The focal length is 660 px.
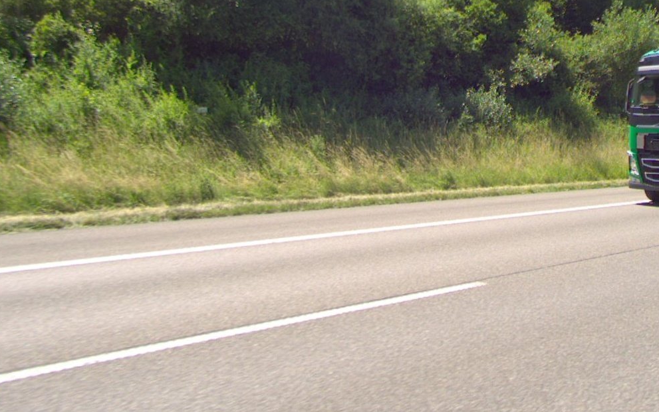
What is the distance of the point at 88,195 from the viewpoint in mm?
14086

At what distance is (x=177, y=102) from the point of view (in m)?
18.7

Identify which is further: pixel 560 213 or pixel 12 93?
pixel 12 93

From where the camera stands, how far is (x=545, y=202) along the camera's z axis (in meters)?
15.1

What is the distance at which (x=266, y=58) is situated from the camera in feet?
71.3

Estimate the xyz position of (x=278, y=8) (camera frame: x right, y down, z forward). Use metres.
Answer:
(-1.72, -6.37, 22.05)

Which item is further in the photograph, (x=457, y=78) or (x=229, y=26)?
(x=457, y=78)

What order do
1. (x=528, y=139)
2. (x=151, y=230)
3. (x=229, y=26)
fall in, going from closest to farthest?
(x=151, y=230)
(x=229, y=26)
(x=528, y=139)

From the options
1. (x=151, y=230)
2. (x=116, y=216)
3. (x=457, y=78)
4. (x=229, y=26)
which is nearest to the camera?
(x=151, y=230)

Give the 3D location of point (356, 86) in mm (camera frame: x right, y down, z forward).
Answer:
(1014, -4308, 24573)

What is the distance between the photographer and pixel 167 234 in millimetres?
10620

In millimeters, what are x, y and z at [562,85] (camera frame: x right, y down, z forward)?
(10503, -5179, 28522)

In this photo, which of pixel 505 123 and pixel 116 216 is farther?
pixel 505 123

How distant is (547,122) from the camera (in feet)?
86.6

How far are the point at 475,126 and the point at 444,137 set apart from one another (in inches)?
119

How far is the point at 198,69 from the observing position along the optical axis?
20.4 meters

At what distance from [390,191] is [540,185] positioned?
4588 millimetres

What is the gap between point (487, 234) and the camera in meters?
10.2

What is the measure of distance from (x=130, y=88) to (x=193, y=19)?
3280 mm

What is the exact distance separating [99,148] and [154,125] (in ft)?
5.67

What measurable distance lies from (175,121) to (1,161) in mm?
4399

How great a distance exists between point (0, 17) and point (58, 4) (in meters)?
1.71

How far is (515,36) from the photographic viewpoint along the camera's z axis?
28.5 meters
